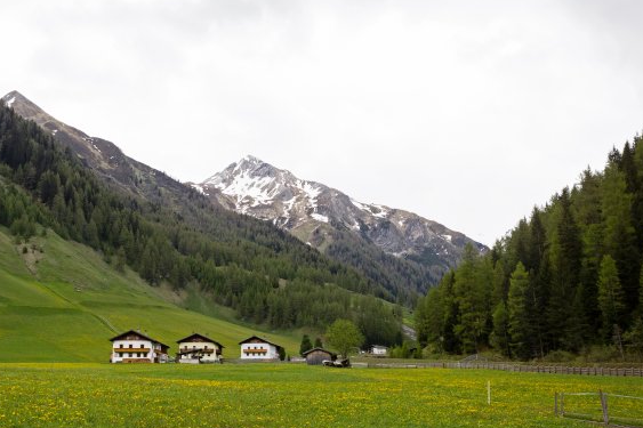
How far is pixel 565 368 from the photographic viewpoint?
241 ft

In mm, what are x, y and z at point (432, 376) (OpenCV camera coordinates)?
(14170, 21016, 72847)

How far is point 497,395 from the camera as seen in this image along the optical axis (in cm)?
4514

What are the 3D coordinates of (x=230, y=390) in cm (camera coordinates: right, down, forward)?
(-732, 1398, 4315)

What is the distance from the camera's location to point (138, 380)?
5240 centimetres

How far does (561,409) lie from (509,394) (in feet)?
41.2

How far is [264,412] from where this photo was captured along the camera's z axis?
1200 inches

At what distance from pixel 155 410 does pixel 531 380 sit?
4590 cm

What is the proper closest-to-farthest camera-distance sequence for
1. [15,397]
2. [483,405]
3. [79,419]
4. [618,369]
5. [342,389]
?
1. [79,419]
2. [15,397]
3. [483,405]
4. [342,389]
5. [618,369]

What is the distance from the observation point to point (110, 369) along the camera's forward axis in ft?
252

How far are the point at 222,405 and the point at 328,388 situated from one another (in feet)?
61.5

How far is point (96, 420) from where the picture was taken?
24.3 metres

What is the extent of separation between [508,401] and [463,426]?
1444 centimetres

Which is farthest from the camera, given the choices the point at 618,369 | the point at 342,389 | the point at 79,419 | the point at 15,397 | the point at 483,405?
the point at 618,369

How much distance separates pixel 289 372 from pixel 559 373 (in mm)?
34718

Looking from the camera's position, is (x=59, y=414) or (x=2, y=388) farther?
(x=2, y=388)

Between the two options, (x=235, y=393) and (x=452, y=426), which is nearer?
(x=452, y=426)

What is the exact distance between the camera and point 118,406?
29379mm

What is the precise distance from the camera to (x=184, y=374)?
222ft

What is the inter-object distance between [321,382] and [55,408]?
111 feet

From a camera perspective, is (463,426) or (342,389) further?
(342,389)

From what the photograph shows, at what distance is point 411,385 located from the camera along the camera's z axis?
5606cm

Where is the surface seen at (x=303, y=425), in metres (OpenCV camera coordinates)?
(-0.94, 10.05, 26.33)
